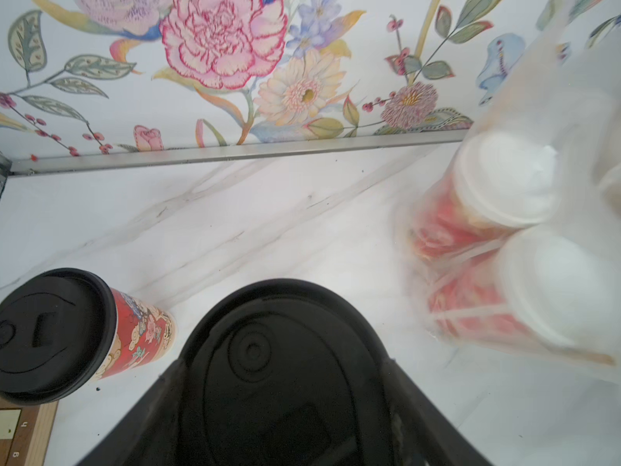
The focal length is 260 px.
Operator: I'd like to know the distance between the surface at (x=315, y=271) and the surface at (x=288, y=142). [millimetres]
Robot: 229 mm
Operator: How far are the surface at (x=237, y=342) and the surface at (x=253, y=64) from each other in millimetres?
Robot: 360 mm
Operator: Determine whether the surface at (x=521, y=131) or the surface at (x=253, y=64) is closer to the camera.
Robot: The surface at (x=521, y=131)
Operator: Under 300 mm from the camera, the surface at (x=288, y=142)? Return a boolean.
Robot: False
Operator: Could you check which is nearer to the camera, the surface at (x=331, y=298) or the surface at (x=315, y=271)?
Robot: The surface at (x=331, y=298)
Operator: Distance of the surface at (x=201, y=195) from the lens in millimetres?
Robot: 403 mm
